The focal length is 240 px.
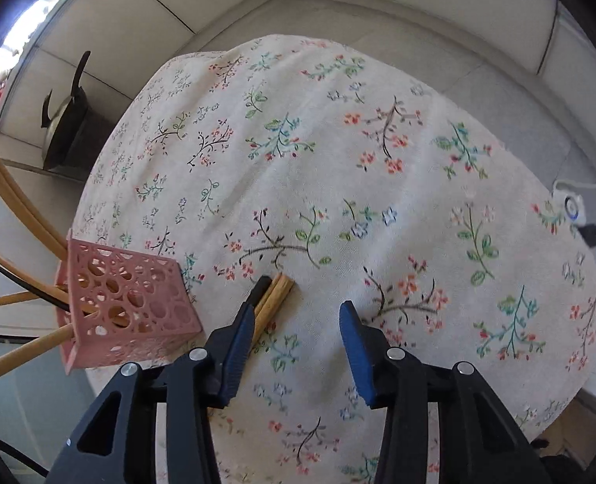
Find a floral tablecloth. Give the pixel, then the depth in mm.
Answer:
[380,178], 132 mm

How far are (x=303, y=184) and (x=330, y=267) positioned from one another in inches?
2.18

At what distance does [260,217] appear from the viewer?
0.515 ft

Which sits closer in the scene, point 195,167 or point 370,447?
point 370,447

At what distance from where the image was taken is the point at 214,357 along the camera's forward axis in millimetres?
77

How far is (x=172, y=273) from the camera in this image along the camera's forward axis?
17.4cm

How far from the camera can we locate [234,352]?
0.265 ft

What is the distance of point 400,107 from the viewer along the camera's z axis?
0.13m

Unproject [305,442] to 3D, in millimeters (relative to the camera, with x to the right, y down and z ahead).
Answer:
(5, 134, 120)

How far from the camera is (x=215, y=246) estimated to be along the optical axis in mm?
170

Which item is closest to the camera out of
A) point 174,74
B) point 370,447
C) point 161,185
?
point 370,447

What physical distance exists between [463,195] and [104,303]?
8.47 inches

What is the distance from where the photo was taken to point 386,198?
0.13m

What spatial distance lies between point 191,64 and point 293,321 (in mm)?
343

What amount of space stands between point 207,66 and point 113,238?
0.24m

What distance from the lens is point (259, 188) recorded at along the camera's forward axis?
0.529 ft

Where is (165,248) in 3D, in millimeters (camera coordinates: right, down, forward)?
(-120, 5, 194)

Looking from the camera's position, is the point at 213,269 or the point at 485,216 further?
the point at 213,269
